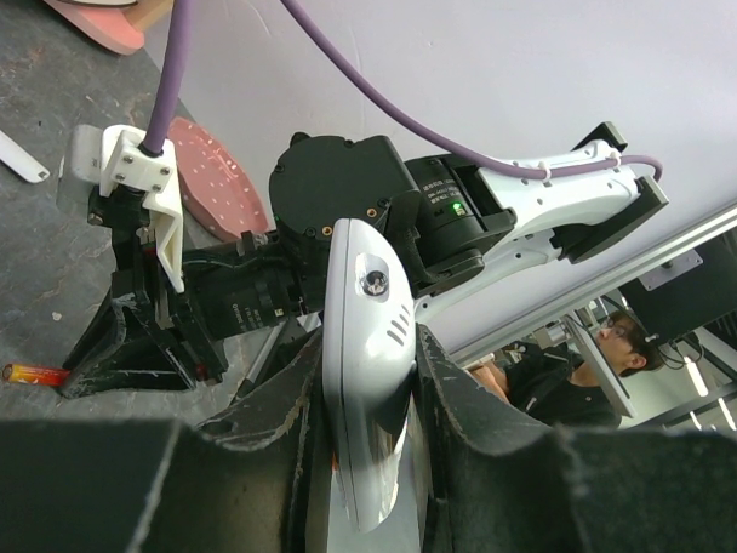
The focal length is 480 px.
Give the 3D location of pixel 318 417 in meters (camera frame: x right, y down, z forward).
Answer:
(-0.010, 0.027, 0.092)

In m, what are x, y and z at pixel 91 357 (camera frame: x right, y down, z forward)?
(-0.163, 0.047, 0.282)

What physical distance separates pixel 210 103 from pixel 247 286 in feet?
1.92

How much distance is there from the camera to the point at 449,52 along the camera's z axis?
0.72 meters

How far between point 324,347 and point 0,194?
35.4 cm

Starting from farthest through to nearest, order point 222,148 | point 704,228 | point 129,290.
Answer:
point 704,228
point 222,148
point 129,290

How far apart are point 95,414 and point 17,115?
26.2cm

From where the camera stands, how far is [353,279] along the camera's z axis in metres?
0.11

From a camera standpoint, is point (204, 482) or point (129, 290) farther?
point (129, 290)

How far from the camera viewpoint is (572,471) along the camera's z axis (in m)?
0.03

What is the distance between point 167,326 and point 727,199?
89.6cm

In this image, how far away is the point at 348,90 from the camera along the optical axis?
29.30 inches

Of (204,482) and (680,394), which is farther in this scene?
(680,394)

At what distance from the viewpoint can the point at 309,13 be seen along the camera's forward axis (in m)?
0.71

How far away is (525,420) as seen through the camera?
7.8 centimetres

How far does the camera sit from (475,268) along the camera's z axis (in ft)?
0.99

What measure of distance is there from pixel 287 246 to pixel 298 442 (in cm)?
17.1

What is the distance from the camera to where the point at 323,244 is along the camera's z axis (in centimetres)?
21.3

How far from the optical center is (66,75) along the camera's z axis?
487 millimetres

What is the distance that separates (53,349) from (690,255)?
104.7cm

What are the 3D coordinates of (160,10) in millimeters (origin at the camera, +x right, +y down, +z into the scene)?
(-272, -349, 620)

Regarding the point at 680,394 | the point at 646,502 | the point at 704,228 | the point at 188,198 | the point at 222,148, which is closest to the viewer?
the point at 646,502

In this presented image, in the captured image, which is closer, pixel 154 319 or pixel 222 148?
pixel 154 319
